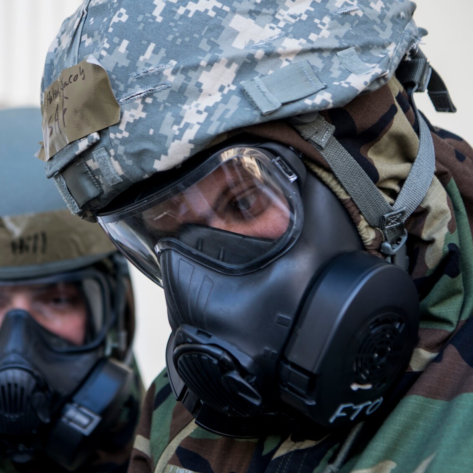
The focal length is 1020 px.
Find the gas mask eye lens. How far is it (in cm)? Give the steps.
Pixel: (214, 214)
Opposite edges: (109, 236), (298, 195)
Apparent size = √((298 − 109)² + (236 − 195)²) = 193 px
Physical size ≈ 14.9 cm
Distance = focal length × physical size / apparent size = 1020 × 14.9 / 193 = 78.7 cm
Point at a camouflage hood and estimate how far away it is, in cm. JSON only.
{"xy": [443, 216], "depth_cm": 78.9}
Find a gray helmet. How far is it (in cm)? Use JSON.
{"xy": [0, 206], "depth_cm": 113.8}
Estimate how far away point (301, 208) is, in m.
0.77
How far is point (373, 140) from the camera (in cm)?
79.7
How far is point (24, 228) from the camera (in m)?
1.13
